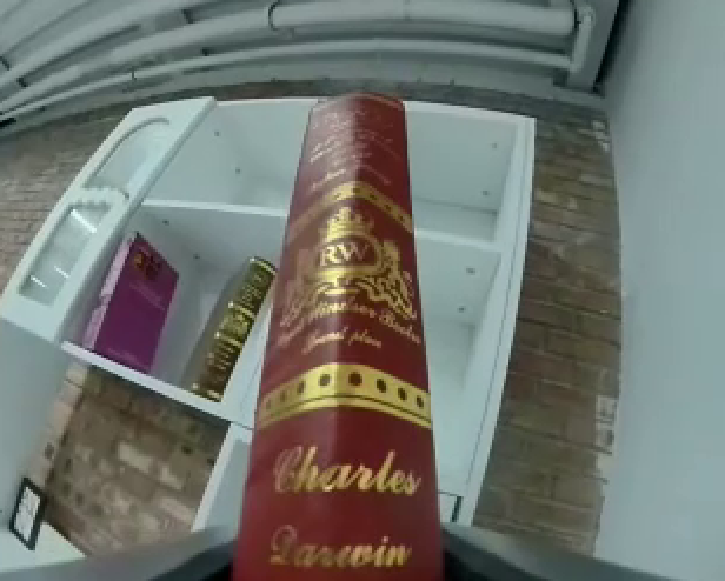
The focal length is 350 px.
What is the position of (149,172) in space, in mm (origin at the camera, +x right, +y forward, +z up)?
(-433, 666, 254)

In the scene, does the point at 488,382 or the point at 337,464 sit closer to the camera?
the point at 337,464

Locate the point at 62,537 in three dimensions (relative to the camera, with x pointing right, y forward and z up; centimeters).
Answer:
(-71.6, 55.1, -55.1)

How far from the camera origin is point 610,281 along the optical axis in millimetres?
760

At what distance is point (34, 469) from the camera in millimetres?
704

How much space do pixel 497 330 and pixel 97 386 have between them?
0.985 metres

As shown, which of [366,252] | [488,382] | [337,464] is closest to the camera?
[337,464]

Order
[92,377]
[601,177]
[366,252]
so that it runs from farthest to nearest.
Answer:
[601,177] → [92,377] → [366,252]

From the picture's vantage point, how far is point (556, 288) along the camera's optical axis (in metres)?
0.770

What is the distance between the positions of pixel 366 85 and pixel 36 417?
148.5 centimetres

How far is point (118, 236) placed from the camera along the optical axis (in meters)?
0.611

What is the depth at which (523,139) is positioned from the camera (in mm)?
590

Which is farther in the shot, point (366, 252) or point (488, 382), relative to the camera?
point (488, 382)

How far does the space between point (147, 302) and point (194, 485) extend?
0.405 m

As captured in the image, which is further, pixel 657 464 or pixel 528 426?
pixel 528 426

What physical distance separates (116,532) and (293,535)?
0.931m

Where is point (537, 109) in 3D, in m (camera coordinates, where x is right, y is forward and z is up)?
(0.585, 1.105, 0.628)

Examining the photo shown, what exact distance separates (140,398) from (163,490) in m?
0.241

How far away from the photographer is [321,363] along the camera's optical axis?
8.3 cm

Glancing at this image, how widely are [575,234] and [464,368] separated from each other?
497 mm

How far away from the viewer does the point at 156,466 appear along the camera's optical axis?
676 mm

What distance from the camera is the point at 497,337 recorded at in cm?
41.4

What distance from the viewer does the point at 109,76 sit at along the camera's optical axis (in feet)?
4.903
